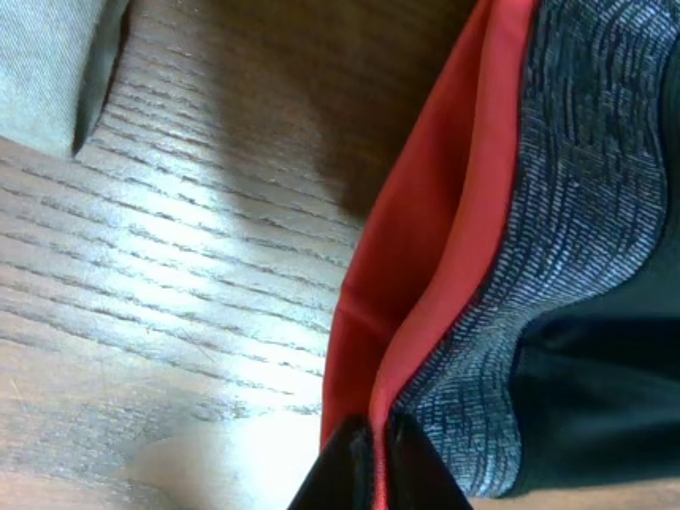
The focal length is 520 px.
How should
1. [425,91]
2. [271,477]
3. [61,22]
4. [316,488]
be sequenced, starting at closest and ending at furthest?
[316,488]
[61,22]
[425,91]
[271,477]

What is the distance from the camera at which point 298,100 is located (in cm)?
12.8

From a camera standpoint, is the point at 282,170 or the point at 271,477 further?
the point at 271,477

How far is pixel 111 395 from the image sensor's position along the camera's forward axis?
15.7 cm

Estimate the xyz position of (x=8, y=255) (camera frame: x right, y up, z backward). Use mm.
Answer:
(-84, 0, -137)

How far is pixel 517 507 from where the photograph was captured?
0.199 meters

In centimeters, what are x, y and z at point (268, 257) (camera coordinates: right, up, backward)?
(-1.9, -0.1, -14.4)

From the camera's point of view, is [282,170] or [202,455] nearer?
[282,170]

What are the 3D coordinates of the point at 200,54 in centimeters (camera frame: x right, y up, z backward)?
(-3.2, 4.6, -12.2)

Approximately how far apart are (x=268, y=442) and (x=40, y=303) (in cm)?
8.0

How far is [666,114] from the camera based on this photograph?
140mm

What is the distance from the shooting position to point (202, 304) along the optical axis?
5.82 inches

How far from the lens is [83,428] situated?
161mm

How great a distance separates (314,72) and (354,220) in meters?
0.040

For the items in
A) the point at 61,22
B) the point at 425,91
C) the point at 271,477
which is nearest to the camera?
the point at 61,22

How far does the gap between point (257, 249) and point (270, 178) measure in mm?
20

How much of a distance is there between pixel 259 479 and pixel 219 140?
4.53 inches

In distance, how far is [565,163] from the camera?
0.413 ft

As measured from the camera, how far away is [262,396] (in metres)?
0.163

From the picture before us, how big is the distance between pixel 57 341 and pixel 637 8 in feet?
0.591

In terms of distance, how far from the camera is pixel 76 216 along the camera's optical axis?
134 millimetres

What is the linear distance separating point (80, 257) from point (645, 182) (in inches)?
6.12

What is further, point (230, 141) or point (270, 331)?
point (270, 331)
